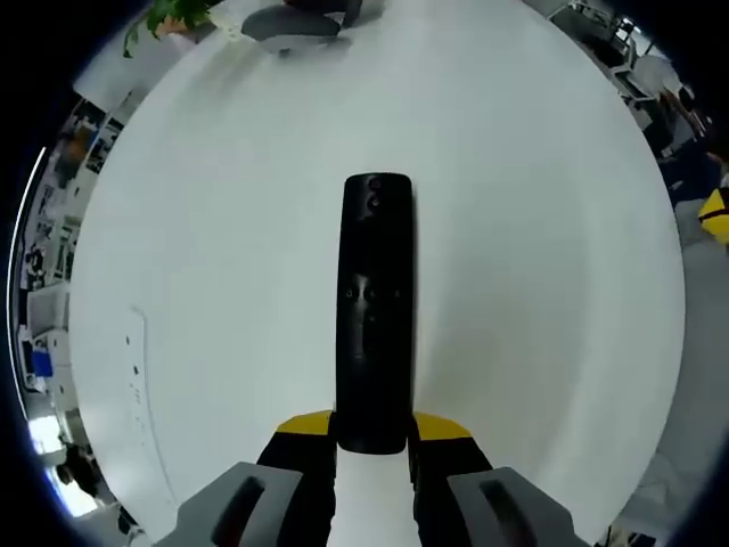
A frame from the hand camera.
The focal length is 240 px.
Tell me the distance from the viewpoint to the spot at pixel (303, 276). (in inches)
5.1 inches.
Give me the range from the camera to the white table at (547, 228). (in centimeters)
11.7 centimeters.
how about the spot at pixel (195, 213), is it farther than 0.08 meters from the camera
Yes.
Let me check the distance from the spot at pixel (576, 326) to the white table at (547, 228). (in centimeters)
6.4 centimeters.
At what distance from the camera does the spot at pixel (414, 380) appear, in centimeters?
12.0 centimeters.
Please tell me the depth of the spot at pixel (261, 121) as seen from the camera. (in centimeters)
14.6 centimeters.
